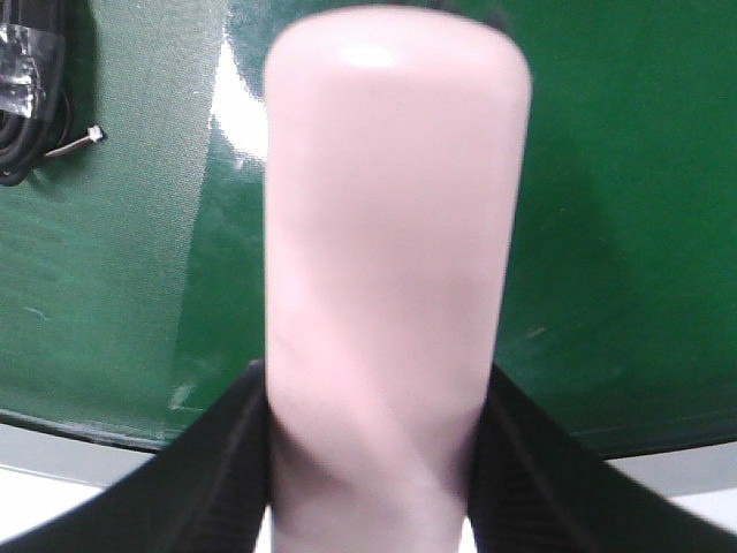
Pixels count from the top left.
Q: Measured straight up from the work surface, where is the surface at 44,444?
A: about 2.1 cm
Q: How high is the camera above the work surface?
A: about 26.1 cm
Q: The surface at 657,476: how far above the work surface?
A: about 2.2 cm
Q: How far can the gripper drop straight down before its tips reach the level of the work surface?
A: about 14.8 cm
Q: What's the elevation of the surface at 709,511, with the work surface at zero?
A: about 3.9 cm
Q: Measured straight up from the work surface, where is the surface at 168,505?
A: about 19.0 cm
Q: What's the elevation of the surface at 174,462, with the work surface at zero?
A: about 18.3 cm
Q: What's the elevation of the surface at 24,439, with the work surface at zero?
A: about 2.1 cm
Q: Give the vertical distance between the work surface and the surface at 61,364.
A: about 0.0 cm
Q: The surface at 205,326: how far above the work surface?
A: about 0.0 cm
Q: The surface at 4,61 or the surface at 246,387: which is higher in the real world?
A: the surface at 246,387
